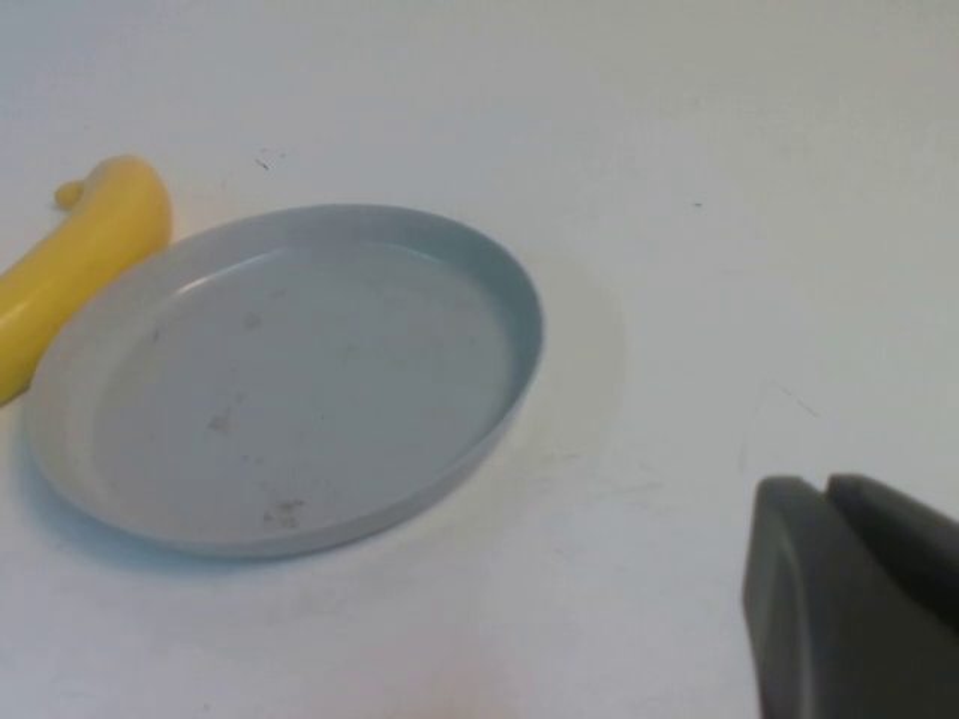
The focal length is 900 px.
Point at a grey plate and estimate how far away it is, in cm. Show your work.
Position in the image: (298, 375)
Endpoints: (35, 460), (539, 306)
Apparent size = sqrt((539 - 35)^2 + (460 - 306)^2) = 527 px
Physical size ≈ 18.6 cm
Distance = focal length * physical size / apparent size = 900 * 18.6 / 527 = 31.8 cm
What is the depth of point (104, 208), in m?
0.397
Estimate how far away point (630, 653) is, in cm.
24.9
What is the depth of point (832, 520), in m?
0.100
